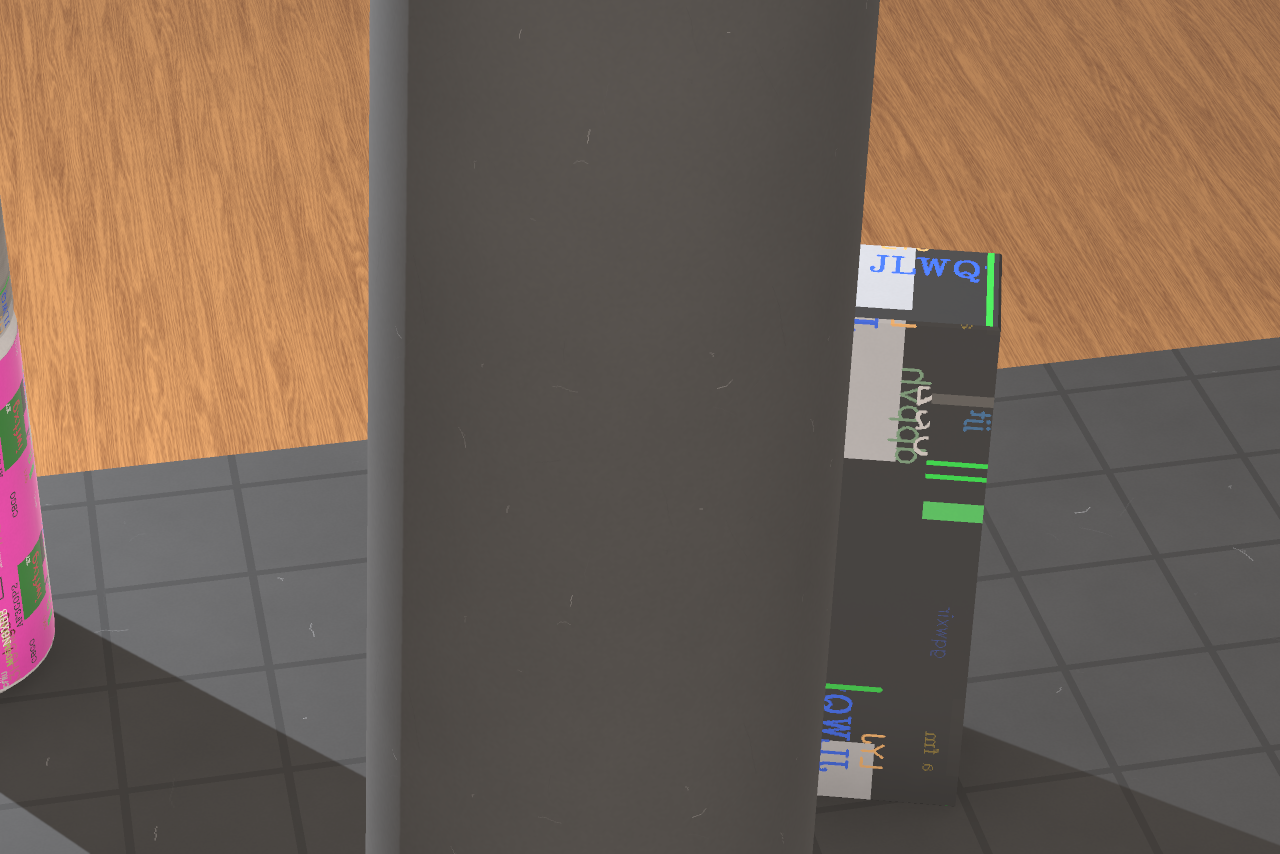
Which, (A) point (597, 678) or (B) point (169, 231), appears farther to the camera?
(B) point (169, 231)

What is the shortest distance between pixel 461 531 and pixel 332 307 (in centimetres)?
211.6

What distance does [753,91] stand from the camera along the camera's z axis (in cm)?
38.1

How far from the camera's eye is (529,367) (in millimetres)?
395

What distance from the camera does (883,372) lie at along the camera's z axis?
0.817m

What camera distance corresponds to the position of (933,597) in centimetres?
85.9

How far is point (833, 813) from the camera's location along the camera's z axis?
0.900 metres

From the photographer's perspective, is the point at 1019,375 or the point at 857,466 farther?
the point at 1019,375

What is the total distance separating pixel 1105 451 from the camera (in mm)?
1052

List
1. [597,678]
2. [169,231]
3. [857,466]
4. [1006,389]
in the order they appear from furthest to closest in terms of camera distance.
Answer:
1. [169,231]
2. [1006,389]
3. [857,466]
4. [597,678]

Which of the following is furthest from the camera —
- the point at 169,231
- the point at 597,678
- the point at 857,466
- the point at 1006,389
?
the point at 169,231

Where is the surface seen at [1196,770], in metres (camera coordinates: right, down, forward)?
(0.167, 0.103, 0.918)

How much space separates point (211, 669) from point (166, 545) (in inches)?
2.63

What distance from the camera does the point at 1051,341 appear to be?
2.482 metres

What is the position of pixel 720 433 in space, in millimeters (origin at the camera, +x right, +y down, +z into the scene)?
(11, 1, 400)

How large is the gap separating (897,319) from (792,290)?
1.356 ft

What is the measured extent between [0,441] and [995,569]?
12.71 inches

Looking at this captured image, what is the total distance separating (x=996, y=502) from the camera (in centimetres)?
102.7

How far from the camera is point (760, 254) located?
0.392 meters

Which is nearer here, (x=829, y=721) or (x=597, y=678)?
(x=597, y=678)

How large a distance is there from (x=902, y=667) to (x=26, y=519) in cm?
26.5

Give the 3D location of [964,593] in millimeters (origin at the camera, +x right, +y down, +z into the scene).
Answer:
(91, 47, 857)

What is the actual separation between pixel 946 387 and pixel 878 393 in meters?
0.018
